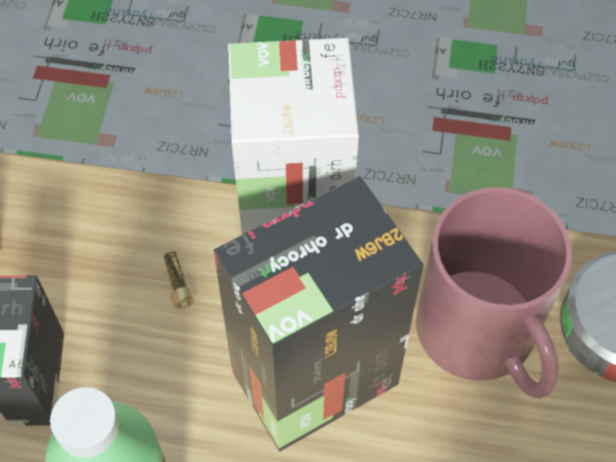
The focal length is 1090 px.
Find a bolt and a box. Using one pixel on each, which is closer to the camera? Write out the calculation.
Bolt: pixel (178, 282), depth ≈ 74.2 cm
Box: pixel (28, 352), depth ≈ 63.8 cm
Compare the depths: 63.8 < 74.2
Closer: box
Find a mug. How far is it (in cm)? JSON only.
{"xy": [496, 268], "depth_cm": 74.4}
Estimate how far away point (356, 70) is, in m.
1.76
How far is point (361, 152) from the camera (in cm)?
168.0
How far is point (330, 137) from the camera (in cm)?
57.7
